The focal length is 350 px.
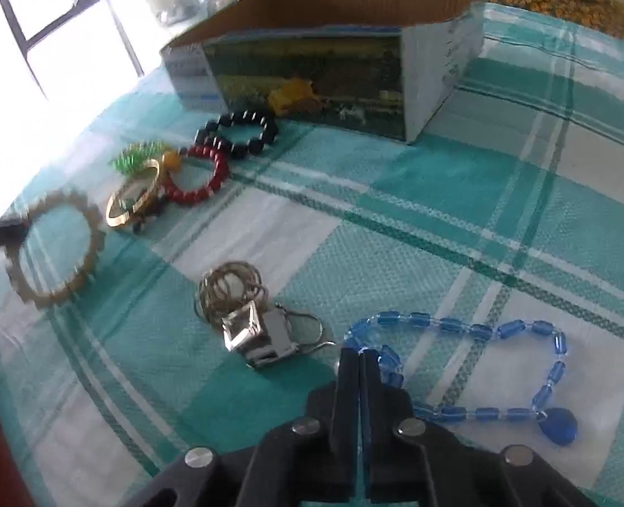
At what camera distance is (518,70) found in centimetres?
26.6

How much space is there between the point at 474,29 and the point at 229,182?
0.233m

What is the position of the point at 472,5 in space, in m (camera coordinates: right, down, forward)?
(0.113, -0.191, 0.188)

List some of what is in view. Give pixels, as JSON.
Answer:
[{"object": "blue bead necklace", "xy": [480, 327]}]

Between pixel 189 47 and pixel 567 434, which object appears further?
pixel 189 47

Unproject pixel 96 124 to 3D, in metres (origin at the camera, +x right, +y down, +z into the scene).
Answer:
(-0.348, -0.204, 0.441)

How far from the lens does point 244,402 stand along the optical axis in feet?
0.473

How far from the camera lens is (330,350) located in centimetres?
15.0

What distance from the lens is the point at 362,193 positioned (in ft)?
0.668

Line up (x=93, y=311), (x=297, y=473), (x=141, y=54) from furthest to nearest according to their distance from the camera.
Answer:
(x=141, y=54), (x=93, y=311), (x=297, y=473)

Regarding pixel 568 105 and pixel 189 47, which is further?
pixel 189 47

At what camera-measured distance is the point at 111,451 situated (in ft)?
0.461

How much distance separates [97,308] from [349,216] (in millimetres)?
181

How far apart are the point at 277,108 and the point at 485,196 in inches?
7.08

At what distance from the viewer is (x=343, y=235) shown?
18.8 cm

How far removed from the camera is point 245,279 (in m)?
0.176

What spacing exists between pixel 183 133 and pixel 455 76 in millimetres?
257

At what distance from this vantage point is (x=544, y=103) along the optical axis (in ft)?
0.741
